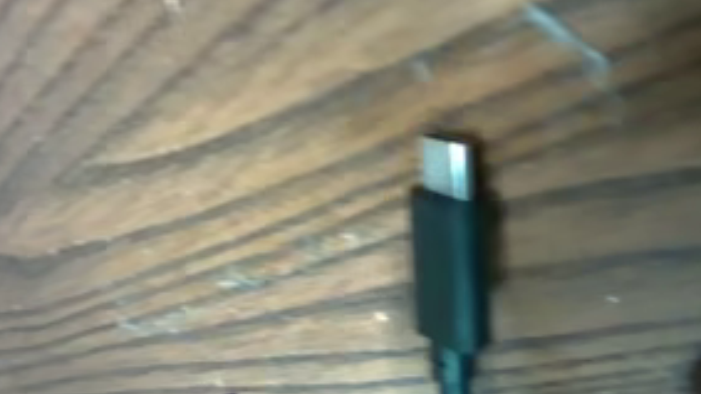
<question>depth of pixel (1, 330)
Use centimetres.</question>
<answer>Around 22.8 cm.</answer>
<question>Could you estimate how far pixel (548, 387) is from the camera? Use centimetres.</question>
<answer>Around 11.2 cm.</answer>
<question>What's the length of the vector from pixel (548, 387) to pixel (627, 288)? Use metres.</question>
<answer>Around 0.023 m.</answer>
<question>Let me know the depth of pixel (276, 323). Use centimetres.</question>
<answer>Around 14.7 cm.</answer>
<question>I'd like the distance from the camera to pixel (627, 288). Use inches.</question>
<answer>Around 3.8 in.</answer>
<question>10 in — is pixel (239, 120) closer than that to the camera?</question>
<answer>Yes.</answer>
